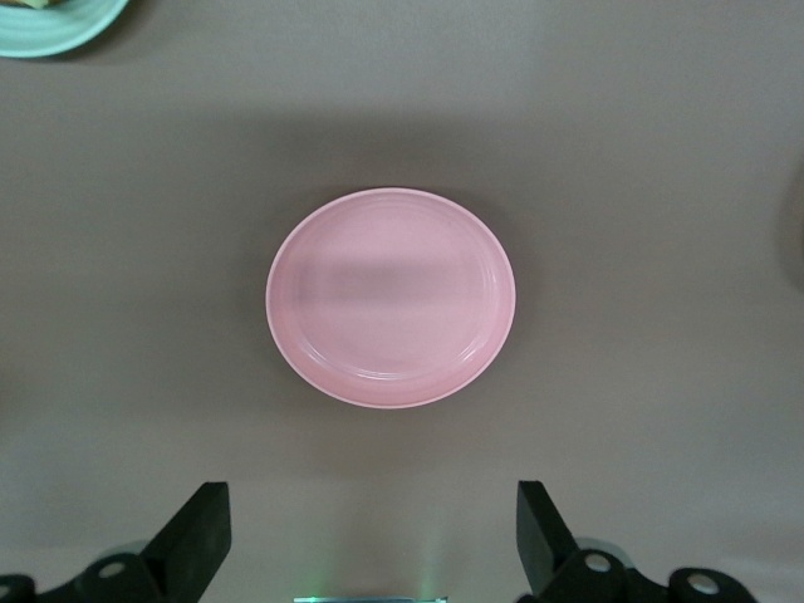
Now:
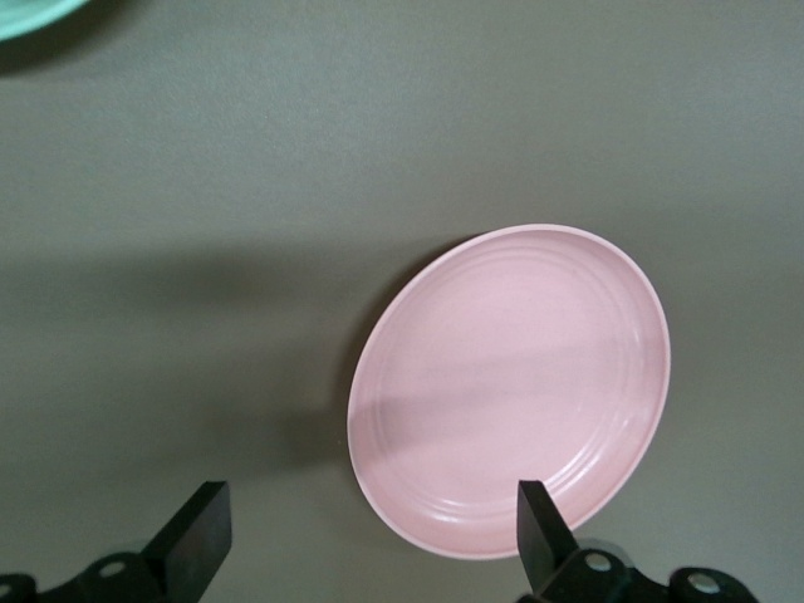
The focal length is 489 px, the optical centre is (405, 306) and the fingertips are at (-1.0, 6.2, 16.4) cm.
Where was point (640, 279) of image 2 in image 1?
[493, 240]
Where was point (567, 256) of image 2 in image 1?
[442, 213]
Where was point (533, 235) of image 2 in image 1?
[413, 195]
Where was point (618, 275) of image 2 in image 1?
[481, 234]
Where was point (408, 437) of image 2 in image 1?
[316, 307]
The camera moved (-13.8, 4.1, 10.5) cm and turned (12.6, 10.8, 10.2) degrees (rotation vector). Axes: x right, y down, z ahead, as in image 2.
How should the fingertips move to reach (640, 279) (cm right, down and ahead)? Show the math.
Match in image 1: (493, 240)
Lens distortion: small
Without the rotation = (493, 240) rotated by (-12.6, -10.8, -10.2) degrees = (396, 342)
Parallax in x = 396 − 640 = -244 px
Pixels from centre = 396 − 405 = -9 px
Depth = (focal length × move right − pixels from centre × move ahead) ÷ parallax = (489 × (-13.8) − (-9) × 10.5) ÷ (-244) = (-6748.2 − (-94.5)) ÷ (-244) = -6653.7 ÷ (-244) = 27.3 cm
Right of the camera = (x − centre x) × depth ÷ focal length = (640 − 405) × 27.3 ÷ 489 = 13.1 cm
Down from the camera = (y − centre y) × depth ÷ focal length = (279 − 306) × 27.3 ÷ 489 = -1.5 cm
From the fingertips = (right, down, depth) − fingertips = (13.1, -1.5, 27.3) − (-1.0, 6.2, 16.4) = (14.1, -7.7, 10.9) cm
Is that point where the fingertips would close? no
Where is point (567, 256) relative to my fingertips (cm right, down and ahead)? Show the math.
Match in image 1: (442, 213)
Lens distortion: small
Without the rotation = (442, 213) rotated by (-12.6, -10.8, -10.2) degrees = (342, 324)
Parallax in x = 342 − 567 = -225 px
Pixels from centre = 342 − 405 = -63 px
Depth = (focal length × move right − pixels from centre × move ahead) ÷ parallax = (489 × (-13.8) − (-63) × 10.5) ÷ (-225) = (-6748.2 − (-661.5)) ÷ (-225) = -6086.7 ÷ (-225) = 27.1 cm
Right of the camera = (x − centre x) × depth ÷ focal length = (567 − 405) × 27.1 ÷ 489 = 9.0 cm
Down from the camera = (y − centre y) × depth ÷ focal length = (256 − 306) × 27.1 ÷ 489 = -2.8 cm
From the fingertips = (right, down, depth) − fingertips = (9.0, -2.8, 27.1) − (-1.0, 6.2, 16.4) = (10.0, -9.0, 10.7) cm
Is that point where the fingertips would close? no
